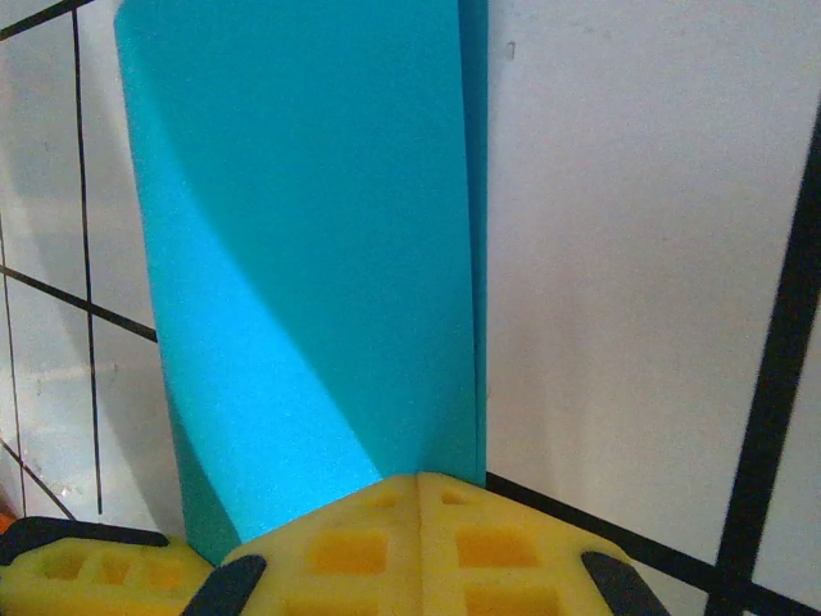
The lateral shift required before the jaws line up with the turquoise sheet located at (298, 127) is 2 cm to the left.
